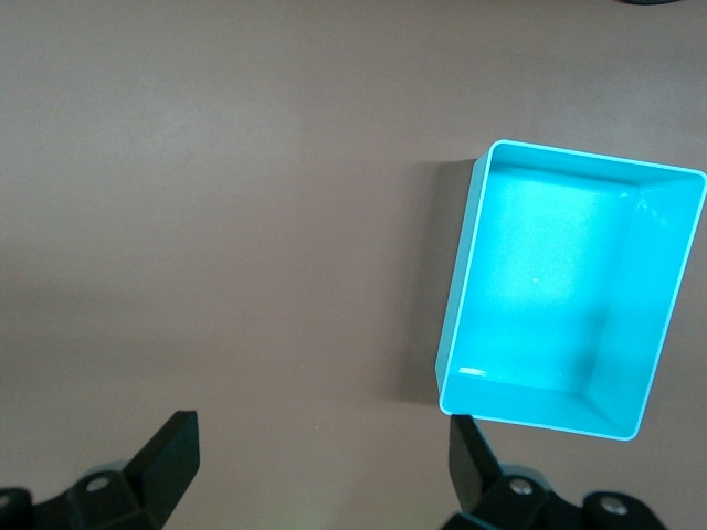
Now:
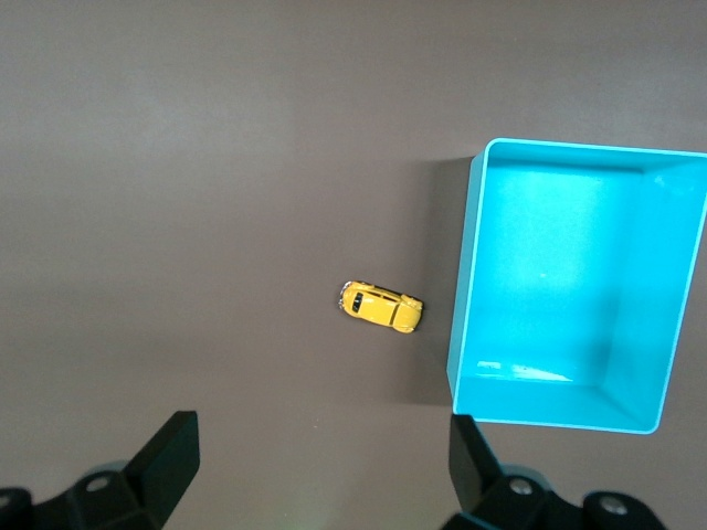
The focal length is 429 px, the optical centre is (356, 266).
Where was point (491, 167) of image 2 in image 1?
[492, 170]
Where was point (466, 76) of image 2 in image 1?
[472, 82]
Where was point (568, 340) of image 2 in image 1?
[556, 346]
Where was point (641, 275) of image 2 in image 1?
[630, 286]
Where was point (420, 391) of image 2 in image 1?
[409, 389]
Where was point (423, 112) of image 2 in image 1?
[428, 114]
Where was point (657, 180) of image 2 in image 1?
[651, 195]
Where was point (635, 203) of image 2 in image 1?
[629, 216]
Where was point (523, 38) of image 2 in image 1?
[529, 47]
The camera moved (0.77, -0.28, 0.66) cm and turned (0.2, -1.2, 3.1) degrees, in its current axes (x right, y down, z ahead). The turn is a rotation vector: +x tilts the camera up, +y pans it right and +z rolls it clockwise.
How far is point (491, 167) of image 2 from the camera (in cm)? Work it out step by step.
Match in image 1: (492, 170)
Lens distortion: small
With the camera's turn undone = (492, 170) rotated by (-0.2, 1.2, -3.1) degrees = (496, 163)
Shift in x = 496 - 491 = 5 px, too small to triangulate
Depth by eye: about 54.2 cm
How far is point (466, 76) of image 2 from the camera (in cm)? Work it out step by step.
Match in image 1: (472, 82)
Lens distortion: small
With the camera's turn undone = (472, 82) rotated by (-0.2, 1.2, -3.1) degrees = (471, 76)
Shift in x = 471 - 466 = 5 px, too small to triangulate
Depth by eye: about 52.5 cm
